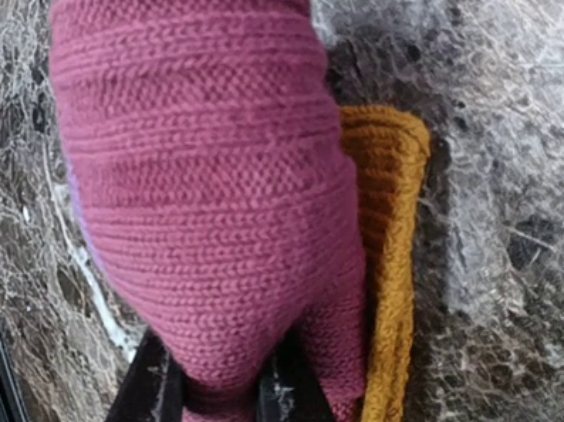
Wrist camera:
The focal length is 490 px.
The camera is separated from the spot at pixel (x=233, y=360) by 6.5 centimeters.
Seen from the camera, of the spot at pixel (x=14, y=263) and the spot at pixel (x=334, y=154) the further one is the spot at pixel (x=14, y=263).
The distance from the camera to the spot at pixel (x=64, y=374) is 14.6 centimeters.
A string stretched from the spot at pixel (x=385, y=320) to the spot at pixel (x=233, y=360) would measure 3.1 centimeters.
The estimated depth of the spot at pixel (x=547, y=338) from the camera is 7.8 centimeters.
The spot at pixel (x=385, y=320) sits 8.4 centimeters from the camera.
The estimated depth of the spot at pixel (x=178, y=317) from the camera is 6.3 centimeters.
